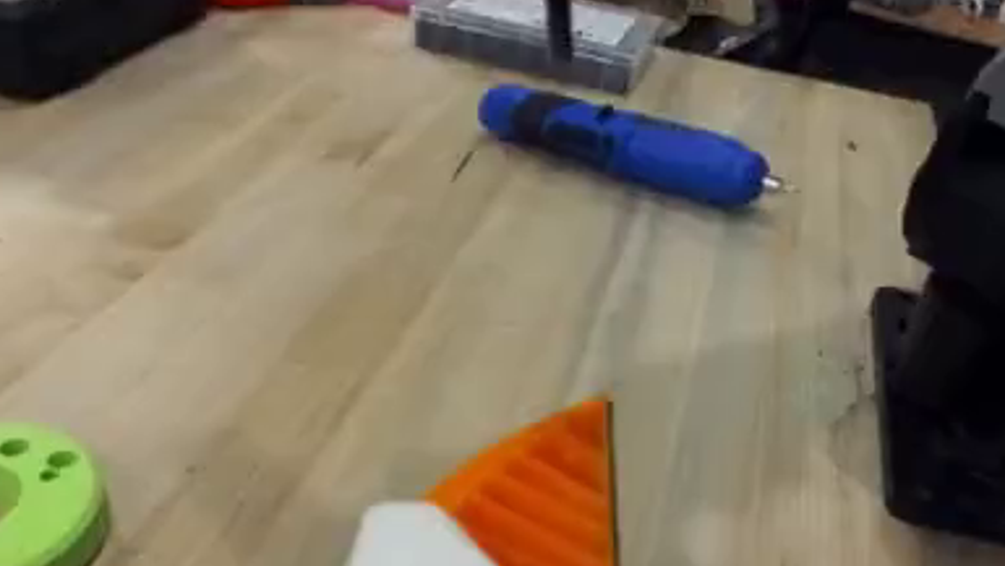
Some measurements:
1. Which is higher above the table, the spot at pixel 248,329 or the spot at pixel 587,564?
the spot at pixel 587,564
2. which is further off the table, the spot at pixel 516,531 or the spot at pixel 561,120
the spot at pixel 516,531
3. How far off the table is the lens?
28.2cm
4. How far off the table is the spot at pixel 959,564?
0.0cm
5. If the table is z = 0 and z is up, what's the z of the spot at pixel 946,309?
6.6cm
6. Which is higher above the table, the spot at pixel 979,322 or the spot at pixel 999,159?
the spot at pixel 999,159
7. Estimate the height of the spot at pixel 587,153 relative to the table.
1.6cm
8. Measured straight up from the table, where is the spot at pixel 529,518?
19.1cm
